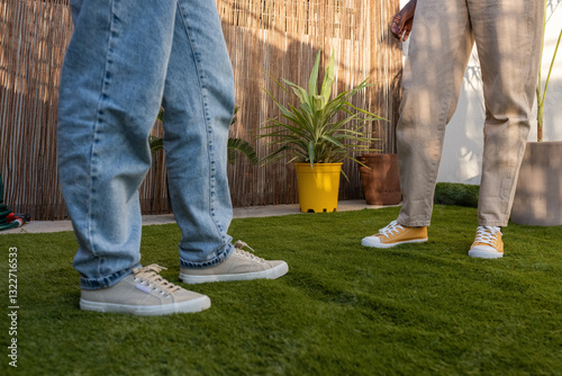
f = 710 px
Relative to the camera, the canvas shoe upper at pixel (144,295) sits at a depth of 5 ft.
The estimated depth of the mustard yellow sneaker at pixel (396,235) from the camera is 7 ft.
The yellow plant pot at pixel (318,186) sits 11 ft from the camera.
From the camera's viewpoint, the farther of point (32,35) and point (302,75) is point (302,75).
Judging by eye, the terracotta pot at pixel (380,179) is 13 ft from the camera.
Point (66,148) is at a depth of 5 ft.
Relative to the camera, point (256,84) sits at a depth of 13 ft.
